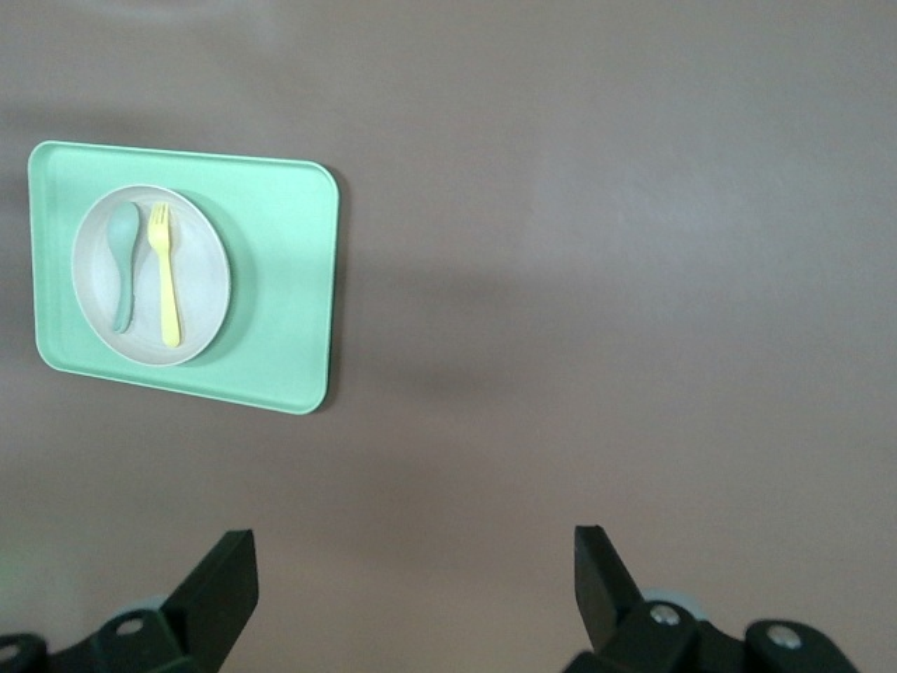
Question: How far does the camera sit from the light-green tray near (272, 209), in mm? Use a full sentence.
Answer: The range from the camera to the light-green tray near (272, 209) is 564 mm.

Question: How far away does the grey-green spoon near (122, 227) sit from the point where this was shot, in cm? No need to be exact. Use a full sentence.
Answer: From the lens, the grey-green spoon near (122, 227) is about 58 cm away.

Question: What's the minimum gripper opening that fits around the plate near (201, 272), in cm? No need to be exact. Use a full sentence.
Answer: The physical width of the plate near (201, 272) comes out to 18 cm.

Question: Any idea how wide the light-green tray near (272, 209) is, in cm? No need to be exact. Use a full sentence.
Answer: The width of the light-green tray near (272, 209) is 27 cm.

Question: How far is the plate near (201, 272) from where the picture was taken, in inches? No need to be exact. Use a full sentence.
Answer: The z-distance from the camera to the plate near (201, 272) is 23 in.

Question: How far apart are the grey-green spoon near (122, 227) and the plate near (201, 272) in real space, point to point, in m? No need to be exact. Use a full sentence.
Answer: The Euclidean distance from the grey-green spoon near (122, 227) to the plate near (201, 272) measures 0.09 m.

